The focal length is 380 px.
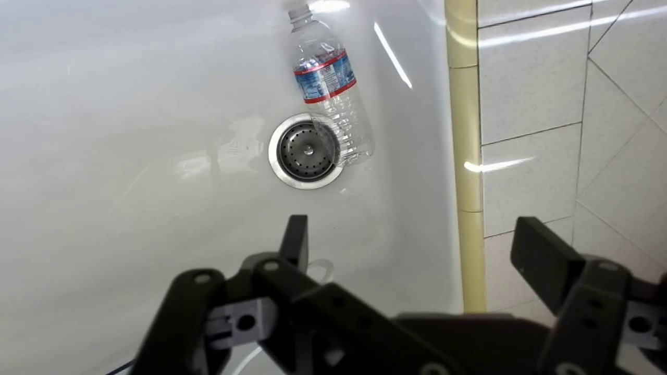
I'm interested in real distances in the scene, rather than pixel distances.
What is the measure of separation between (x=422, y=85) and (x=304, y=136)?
0.512 ft

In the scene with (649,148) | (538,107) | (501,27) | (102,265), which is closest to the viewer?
(501,27)

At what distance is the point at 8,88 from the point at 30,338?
0.351m

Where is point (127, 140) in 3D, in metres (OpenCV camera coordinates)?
(-0.251, -0.059, 0.461)

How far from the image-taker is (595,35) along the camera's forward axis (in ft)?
1.326

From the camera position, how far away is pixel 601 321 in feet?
0.279

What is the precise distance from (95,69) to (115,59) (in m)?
0.026

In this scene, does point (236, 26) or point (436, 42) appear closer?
point (436, 42)

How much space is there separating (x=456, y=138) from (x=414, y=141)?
50 mm

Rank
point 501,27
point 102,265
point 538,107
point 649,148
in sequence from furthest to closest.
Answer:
point 102,265 > point 649,148 > point 538,107 > point 501,27

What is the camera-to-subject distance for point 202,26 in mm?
425

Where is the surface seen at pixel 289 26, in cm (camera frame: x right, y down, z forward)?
(-5.3, -18.4, 43.1)

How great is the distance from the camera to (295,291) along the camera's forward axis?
0.099 m

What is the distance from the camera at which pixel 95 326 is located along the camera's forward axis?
548 mm

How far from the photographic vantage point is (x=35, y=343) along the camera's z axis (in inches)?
21.39

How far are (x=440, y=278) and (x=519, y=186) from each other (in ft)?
0.534

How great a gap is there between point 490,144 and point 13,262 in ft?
2.034

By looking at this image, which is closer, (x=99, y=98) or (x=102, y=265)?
(x=99, y=98)

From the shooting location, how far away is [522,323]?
94 mm

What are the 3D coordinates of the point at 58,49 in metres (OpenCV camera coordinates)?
(-0.298, -0.151, 0.411)

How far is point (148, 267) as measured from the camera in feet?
1.747

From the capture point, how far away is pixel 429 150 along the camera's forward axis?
456mm

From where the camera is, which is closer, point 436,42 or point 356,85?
point 436,42
